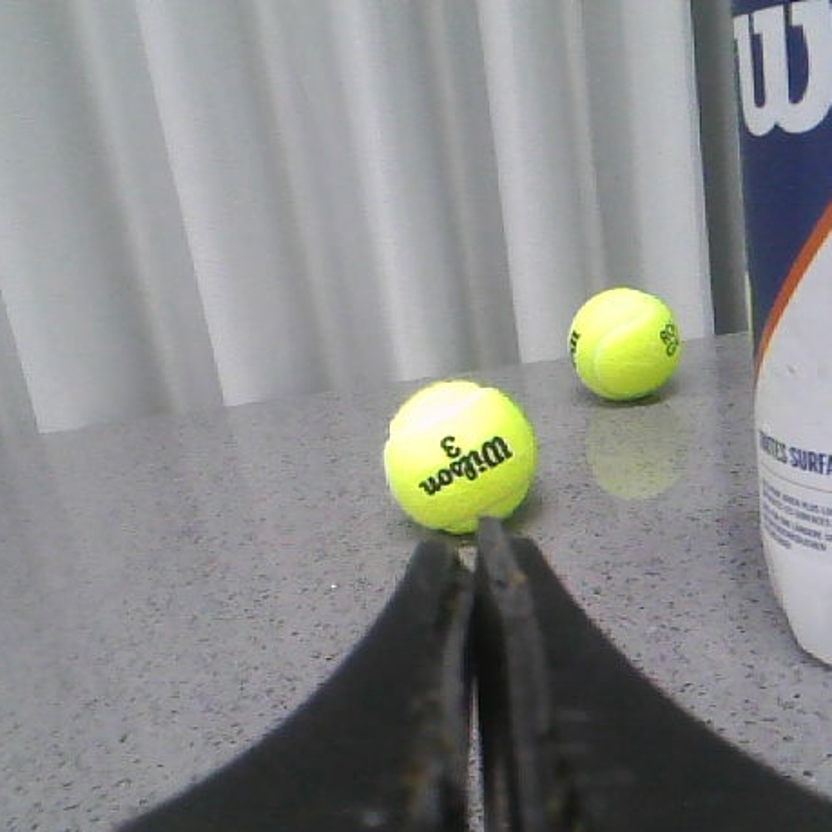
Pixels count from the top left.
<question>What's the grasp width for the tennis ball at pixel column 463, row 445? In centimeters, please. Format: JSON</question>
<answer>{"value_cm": 6.6}</answer>
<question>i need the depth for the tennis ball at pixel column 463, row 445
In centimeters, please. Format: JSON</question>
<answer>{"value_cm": 37.2}</answer>
